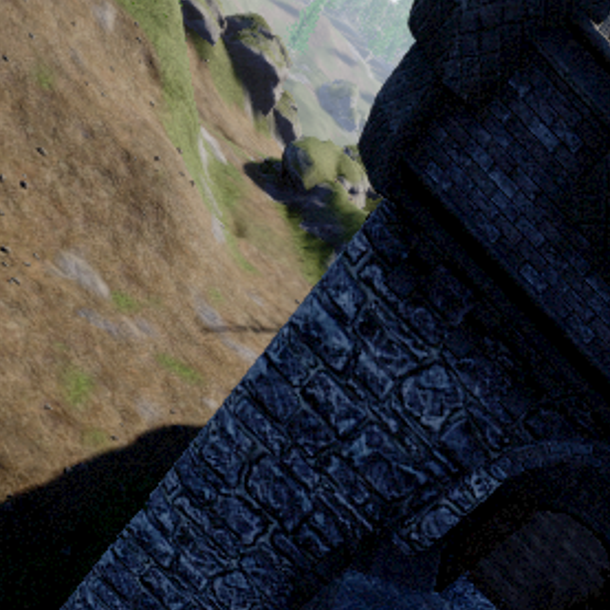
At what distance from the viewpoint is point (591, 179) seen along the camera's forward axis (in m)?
6.71

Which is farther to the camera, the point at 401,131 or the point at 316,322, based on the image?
the point at 316,322

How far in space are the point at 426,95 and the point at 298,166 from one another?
42441 millimetres

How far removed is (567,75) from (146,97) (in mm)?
32890

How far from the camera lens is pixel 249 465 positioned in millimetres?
10491

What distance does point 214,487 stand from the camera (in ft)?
35.7

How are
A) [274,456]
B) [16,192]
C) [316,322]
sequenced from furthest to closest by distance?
[16,192]
[274,456]
[316,322]

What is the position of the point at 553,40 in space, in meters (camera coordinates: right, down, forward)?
(2.42, -2.48, 7.11)

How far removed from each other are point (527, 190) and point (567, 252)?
752 mm

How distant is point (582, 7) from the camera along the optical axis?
704 cm

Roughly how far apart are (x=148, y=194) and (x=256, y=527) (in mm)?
23482

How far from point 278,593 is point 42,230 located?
809 inches

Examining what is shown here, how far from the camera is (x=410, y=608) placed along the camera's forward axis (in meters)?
7.30

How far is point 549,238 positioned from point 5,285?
845 inches

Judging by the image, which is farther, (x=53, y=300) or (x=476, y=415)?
(x=53, y=300)

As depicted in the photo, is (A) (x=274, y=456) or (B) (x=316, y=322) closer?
(B) (x=316, y=322)

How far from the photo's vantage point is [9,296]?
25129 millimetres

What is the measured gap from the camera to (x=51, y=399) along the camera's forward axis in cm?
2266

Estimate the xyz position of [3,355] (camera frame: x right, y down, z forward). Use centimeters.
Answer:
(-849, 176, 2302)

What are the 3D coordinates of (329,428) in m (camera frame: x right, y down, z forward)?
(0.34, 1.70, 9.71)

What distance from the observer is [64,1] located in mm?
36284

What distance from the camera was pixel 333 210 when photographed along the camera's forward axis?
47.1 meters

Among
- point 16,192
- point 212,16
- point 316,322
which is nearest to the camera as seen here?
point 316,322
